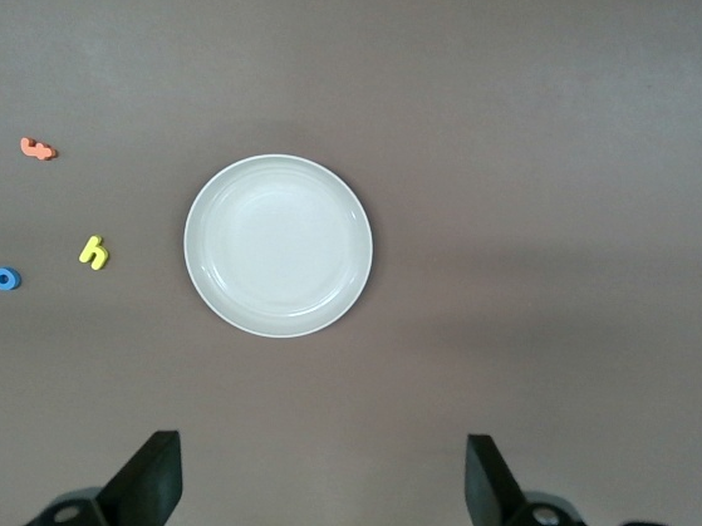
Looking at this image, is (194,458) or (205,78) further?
(194,458)

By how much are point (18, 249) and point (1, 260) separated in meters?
0.024

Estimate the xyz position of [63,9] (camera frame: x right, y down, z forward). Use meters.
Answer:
(-0.282, -0.249, 0.481)

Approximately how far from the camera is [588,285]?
55.6 cm

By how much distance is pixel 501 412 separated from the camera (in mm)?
592

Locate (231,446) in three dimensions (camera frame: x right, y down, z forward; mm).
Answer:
(-147, 227, 599)

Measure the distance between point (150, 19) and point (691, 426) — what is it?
30.82 inches

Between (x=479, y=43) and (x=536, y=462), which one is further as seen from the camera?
(x=536, y=462)

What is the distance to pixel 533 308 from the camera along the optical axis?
1.840ft

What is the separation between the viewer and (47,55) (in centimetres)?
49.0

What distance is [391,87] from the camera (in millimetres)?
502

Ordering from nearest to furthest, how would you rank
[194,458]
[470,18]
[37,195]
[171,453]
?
[171,453] → [470,18] → [37,195] → [194,458]

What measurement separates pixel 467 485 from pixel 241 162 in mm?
414

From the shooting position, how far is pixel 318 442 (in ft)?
1.965

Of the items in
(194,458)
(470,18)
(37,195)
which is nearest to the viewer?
(470,18)

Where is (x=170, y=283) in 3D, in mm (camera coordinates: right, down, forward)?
(-203, 23, 548)

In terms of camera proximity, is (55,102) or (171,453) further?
(55,102)

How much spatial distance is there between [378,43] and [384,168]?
4.95 inches

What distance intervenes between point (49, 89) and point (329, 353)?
40.6 cm

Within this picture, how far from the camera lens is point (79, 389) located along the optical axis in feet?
1.898

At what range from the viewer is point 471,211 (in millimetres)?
534

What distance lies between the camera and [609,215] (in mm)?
537

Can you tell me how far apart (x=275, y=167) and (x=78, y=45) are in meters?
0.228
